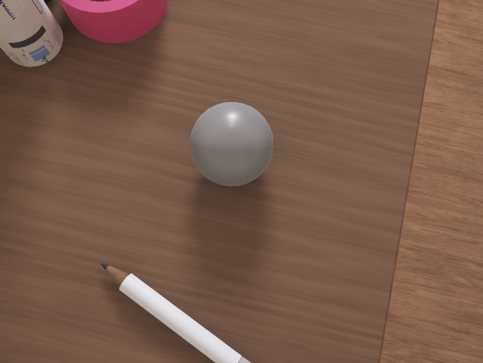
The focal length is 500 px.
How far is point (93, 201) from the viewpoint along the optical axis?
1.387ft

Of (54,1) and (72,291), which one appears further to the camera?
(54,1)

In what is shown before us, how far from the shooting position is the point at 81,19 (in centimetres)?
43.2

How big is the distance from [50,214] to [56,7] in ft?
0.647

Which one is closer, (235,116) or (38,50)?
(235,116)

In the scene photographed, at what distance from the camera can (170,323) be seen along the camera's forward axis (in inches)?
15.07

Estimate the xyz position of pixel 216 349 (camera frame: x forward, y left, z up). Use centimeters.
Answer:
(37.7, 1.9, -12.6)

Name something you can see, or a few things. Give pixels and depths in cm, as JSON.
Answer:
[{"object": "ball", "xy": [231, 144], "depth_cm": 36.7}]

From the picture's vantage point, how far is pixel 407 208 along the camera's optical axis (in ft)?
4.449

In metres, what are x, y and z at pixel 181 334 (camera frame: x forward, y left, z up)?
(0.382, 0.046, -0.116)

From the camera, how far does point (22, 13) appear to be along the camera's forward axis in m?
0.387

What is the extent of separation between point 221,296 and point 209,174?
10.0cm

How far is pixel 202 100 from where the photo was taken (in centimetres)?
44.6

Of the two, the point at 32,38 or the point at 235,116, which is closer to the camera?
the point at 235,116

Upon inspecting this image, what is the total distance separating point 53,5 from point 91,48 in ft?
0.196

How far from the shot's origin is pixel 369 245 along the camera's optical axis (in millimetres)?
412

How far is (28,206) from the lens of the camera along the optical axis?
0.422m
